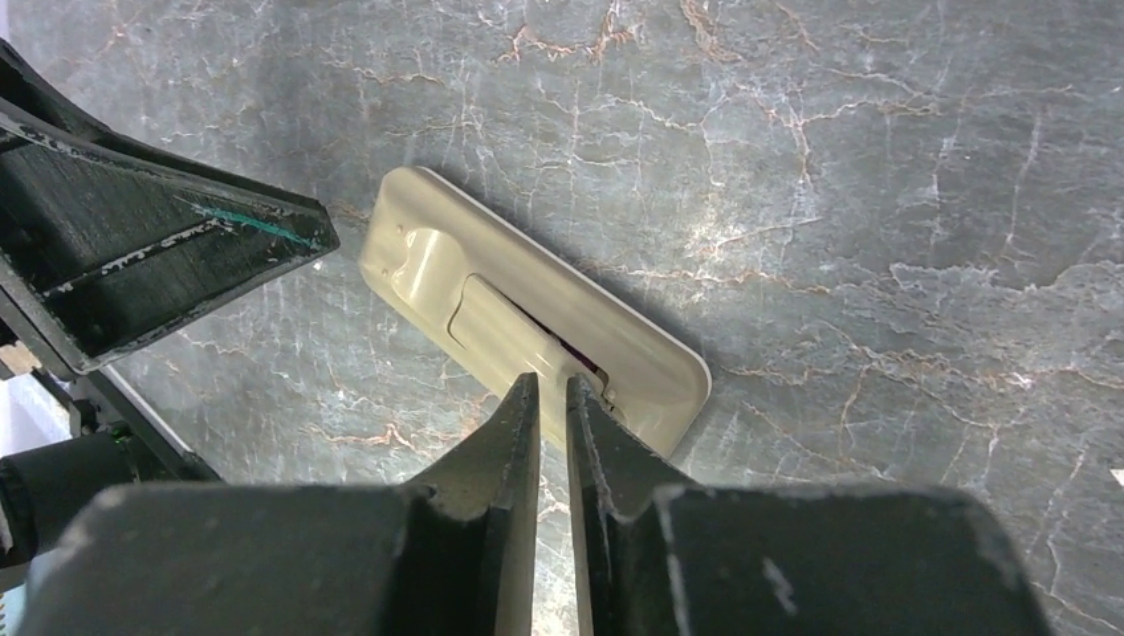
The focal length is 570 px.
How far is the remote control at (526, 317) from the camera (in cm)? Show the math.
True size ≈ 4.7 cm
Edges: (481, 383), (565, 262)
Size in pixels = sqrt((565 - 481)^2 + (383 - 262)^2) = 147 px
Distance = focal length * true size / size in pixels = 570 * 4.7 / 147 = 18.2 cm
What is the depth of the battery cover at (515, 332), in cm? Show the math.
True size ≈ 4.8 cm
Edges: (481, 383), (565, 261)
Size in pixels = sqrt((565 - 481)^2 + (383 - 261)^2) = 148 px
Distance = focal length * true size / size in pixels = 570 * 4.8 / 148 = 18.5 cm
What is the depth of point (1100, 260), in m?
0.116
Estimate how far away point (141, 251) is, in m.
0.171
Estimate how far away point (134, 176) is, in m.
0.166
